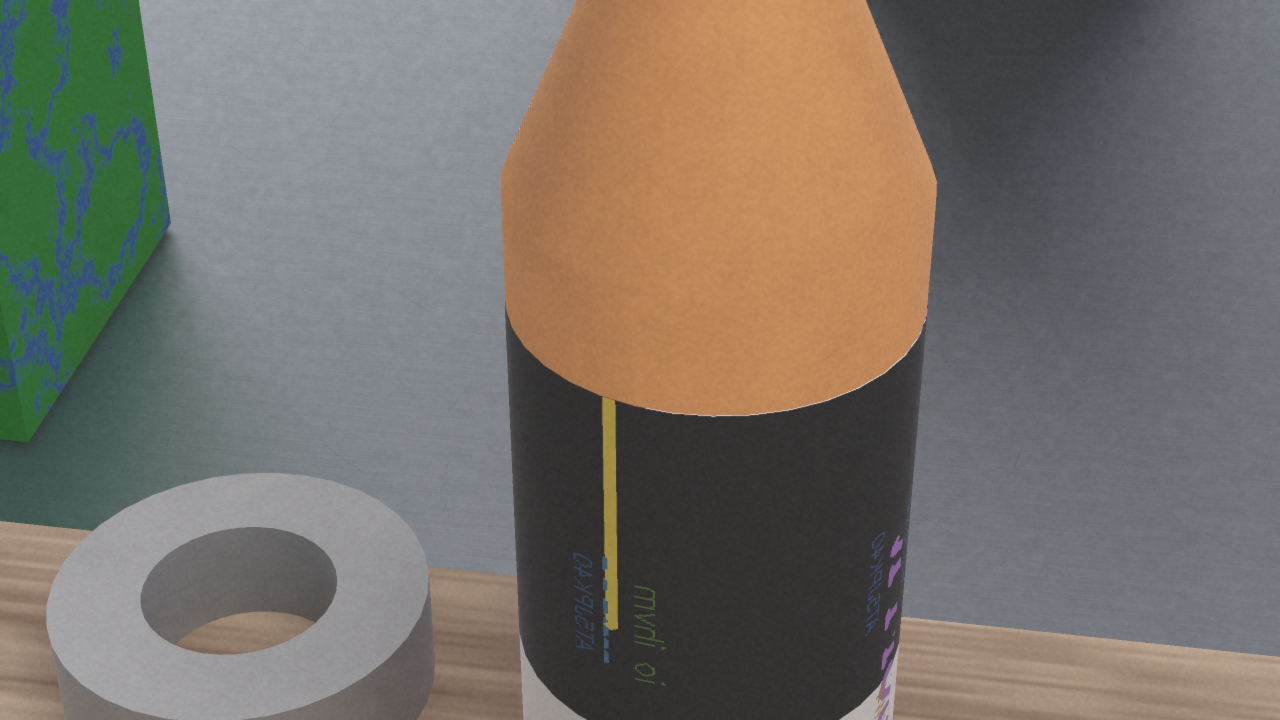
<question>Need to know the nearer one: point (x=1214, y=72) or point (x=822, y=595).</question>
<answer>point (x=822, y=595)</answer>
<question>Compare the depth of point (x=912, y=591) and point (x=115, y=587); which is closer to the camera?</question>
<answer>point (x=115, y=587)</answer>
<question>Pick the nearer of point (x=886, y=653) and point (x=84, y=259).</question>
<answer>point (x=886, y=653)</answer>
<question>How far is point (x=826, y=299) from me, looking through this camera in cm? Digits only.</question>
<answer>25.7</answer>
